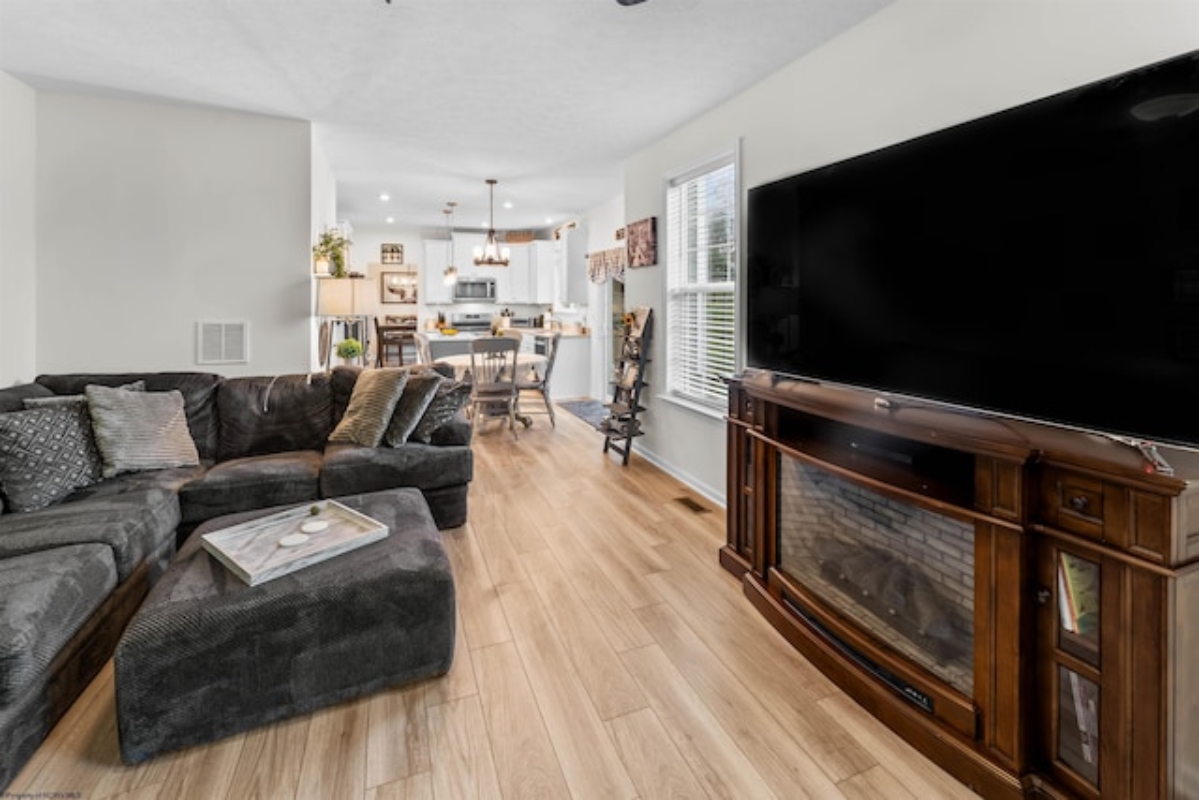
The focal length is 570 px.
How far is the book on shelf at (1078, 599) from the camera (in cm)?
137.4
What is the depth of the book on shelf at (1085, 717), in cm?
137.1
